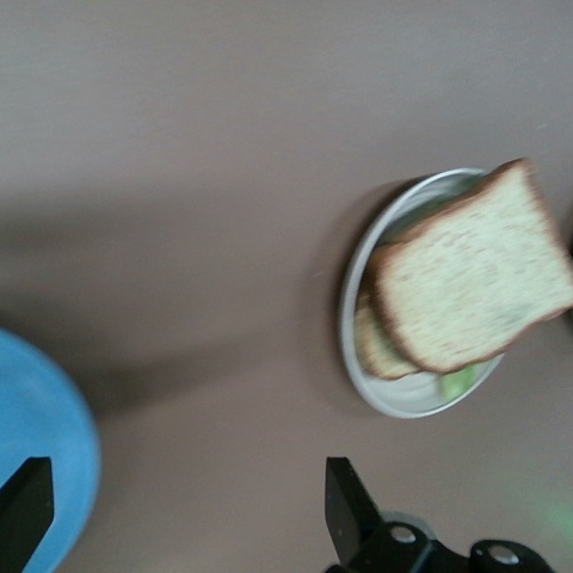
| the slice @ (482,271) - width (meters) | 0.148 |
